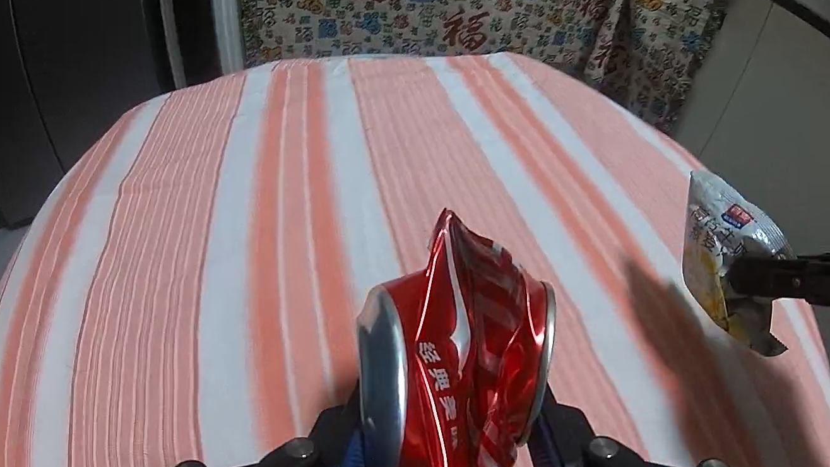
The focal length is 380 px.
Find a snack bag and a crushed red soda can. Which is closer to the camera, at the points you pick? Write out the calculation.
Snack bag: at (724, 225), depth ≈ 17.4 cm
Crushed red soda can: at (457, 336), depth ≈ 9.4 cm
Comparison: 9.4 < 17.4
Answer: crushed red soda can
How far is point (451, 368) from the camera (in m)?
0.090
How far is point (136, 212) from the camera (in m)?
0.192
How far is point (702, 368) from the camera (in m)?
0.185
